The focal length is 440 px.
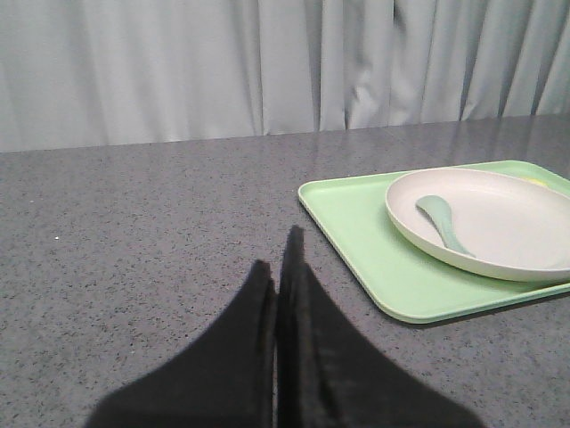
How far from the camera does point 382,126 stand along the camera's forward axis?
862 mm

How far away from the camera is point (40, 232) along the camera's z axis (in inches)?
18.79

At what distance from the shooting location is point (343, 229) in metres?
0.49

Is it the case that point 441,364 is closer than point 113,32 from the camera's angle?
Yes

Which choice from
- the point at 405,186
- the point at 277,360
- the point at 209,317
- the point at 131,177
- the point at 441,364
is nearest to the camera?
the point at 277,360

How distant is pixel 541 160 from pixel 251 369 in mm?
777

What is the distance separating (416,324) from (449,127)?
593 mm

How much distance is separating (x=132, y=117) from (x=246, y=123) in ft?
0.63

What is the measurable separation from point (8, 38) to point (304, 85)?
17.72 inches

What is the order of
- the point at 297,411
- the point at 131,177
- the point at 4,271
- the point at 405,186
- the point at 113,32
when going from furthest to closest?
1. the point at 113,32
2. the point at 131,177
3. the point at 405,186
4. the point at 4,271
5. the point at 297,411

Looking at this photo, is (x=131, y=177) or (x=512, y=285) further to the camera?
(x=131, y=177)

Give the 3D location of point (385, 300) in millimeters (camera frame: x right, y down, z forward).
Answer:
(88, 93, 386)

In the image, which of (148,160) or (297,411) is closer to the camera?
(297,411)

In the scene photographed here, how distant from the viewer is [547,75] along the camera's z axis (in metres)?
0.94

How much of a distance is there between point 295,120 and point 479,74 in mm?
393

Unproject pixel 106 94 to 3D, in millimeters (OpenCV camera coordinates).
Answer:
(-282, -156, 693)

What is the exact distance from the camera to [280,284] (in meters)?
0.12

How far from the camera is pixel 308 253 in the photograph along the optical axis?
0.45m

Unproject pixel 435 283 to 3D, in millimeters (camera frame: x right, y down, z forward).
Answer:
(140, 83, 412)

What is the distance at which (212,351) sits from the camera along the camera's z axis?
0.243 feet

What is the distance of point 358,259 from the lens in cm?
44.1

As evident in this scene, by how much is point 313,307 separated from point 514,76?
0.98 metres

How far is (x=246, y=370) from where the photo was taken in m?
0.07
